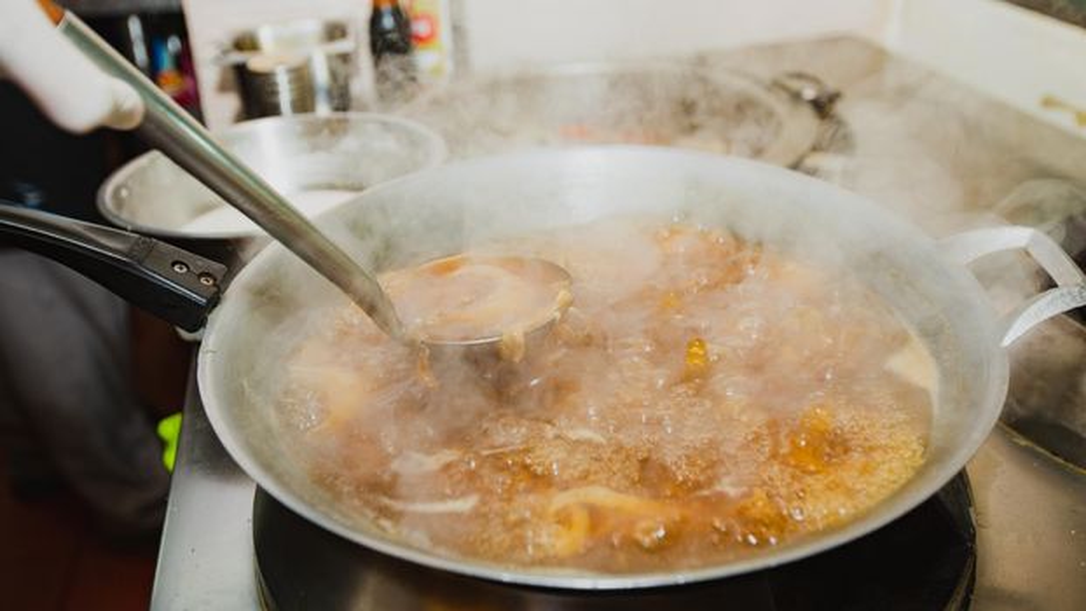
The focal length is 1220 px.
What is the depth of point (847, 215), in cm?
75.3
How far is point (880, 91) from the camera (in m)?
1.217
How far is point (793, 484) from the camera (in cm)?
62.3
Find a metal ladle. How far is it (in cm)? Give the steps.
Location: (243, 187)
Opposite edges: (58, 27), (477, 344)
Size in pixels = sqrt((477 - 58)^2 + (344 - 27)^2) = 525 px
Physical size: about 24.7 cm
Distance = focal length * physical size / size in pixels = 1220 * 24.7 / 525 = 57.4 cm
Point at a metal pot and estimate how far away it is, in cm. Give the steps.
Location: (273, 159)
Opposite edges: (105, 215), (437, 135)
Size in pixels = sqrt((437 - 105)^2 + (215 - 135)^2) = 342 px
Physical size: about 28.4 cm
Distance = focal length * physical size / size in pixels = 1220 * 28.4 / 342 = 101.3 cm
